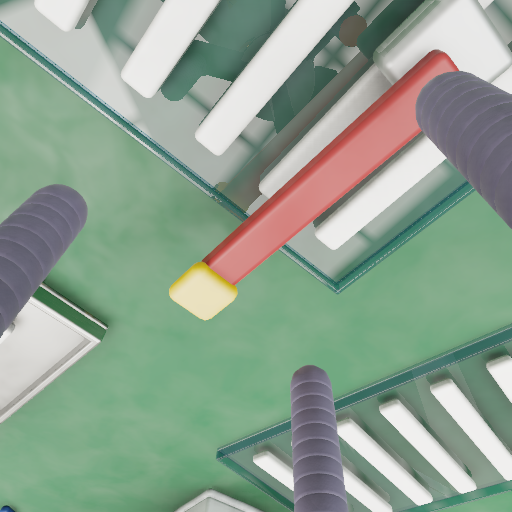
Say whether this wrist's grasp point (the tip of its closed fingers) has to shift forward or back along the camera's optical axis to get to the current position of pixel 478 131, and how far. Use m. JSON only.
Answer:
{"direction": "back", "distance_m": 0.065}

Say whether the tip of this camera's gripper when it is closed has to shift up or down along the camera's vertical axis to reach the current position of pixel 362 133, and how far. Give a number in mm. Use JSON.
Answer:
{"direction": "up", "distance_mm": 40}

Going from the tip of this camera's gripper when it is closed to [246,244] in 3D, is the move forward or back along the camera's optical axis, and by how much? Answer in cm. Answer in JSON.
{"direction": "forward", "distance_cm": 3.8}

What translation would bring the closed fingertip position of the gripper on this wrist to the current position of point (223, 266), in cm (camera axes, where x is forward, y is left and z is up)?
(4.5, 1.9, -0.9)

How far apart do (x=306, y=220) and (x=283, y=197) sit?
0.014 metres

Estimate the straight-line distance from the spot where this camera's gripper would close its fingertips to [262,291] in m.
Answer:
0.116

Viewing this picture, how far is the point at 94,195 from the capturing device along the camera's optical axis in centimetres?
22.2

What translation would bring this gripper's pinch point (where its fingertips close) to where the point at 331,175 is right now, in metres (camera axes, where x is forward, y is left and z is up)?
(0.018, -0.025, 0.027)

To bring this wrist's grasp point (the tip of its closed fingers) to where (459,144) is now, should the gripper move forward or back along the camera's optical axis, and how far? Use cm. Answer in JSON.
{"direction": "back", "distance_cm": 6.0}

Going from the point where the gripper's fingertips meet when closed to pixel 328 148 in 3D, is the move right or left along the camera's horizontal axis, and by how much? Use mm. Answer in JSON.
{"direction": "right", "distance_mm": 24}

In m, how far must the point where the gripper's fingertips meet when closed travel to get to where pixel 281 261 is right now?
0.100

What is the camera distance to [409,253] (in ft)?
0.765

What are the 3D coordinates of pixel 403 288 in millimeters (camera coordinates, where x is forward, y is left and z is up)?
(247, -89, -20)

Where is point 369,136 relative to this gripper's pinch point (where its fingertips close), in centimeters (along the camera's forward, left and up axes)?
(0.9, -3.7, 3.9)

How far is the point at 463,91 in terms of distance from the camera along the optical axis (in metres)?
0.088

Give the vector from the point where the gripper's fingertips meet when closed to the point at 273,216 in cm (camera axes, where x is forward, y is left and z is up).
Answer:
(2.9, -0.3, 1.2)

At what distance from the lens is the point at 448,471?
0.336 meters

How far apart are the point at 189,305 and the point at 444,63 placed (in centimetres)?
14.0

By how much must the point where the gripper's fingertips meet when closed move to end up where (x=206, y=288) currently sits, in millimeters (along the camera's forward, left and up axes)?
(46, 27, -19)

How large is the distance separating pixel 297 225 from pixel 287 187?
17 millimetres
